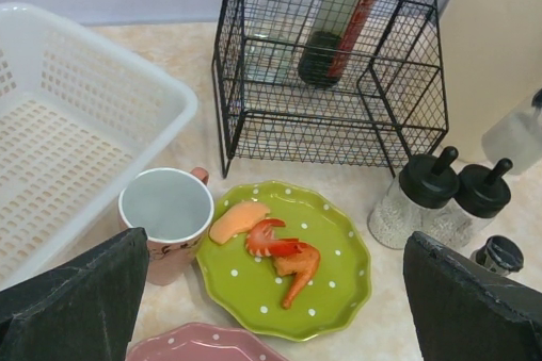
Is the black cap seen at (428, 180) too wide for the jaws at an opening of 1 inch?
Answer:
yes
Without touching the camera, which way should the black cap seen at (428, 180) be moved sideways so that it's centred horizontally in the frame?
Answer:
left
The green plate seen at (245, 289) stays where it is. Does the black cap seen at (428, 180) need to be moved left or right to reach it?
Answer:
left
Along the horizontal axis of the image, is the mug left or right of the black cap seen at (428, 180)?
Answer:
left
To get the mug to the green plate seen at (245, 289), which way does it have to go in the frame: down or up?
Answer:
down
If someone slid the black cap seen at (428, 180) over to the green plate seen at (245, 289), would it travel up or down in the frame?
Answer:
down
